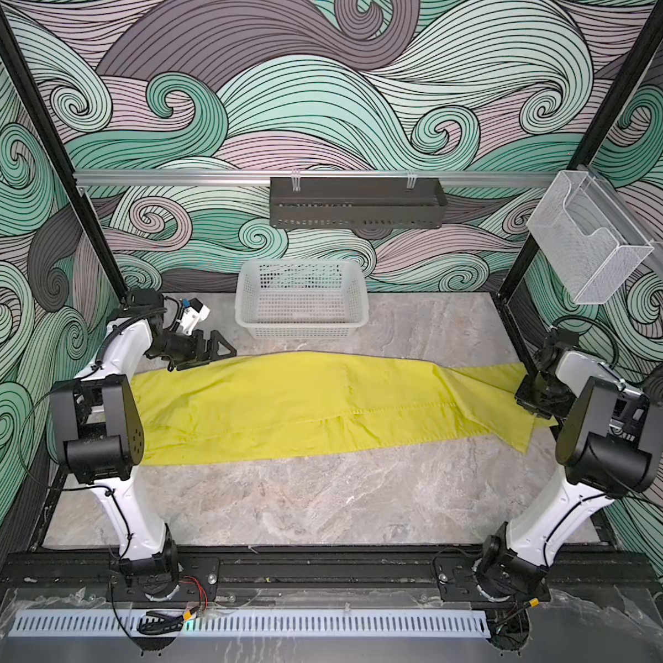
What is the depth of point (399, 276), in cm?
123.7
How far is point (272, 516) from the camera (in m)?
0.829
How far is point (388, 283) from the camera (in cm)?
124.5
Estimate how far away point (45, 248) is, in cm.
90.0
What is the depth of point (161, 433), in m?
0.918
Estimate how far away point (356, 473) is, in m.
0.884
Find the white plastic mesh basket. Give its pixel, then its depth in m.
(279, 300), 1.214 m
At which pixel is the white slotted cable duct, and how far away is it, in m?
(25, 624), 0.711 m
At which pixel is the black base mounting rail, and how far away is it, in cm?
(24, 574), 77.2 cm
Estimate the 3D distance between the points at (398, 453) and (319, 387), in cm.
24.0
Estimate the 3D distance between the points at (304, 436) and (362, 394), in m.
0.180
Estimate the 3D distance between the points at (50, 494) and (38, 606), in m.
0.237
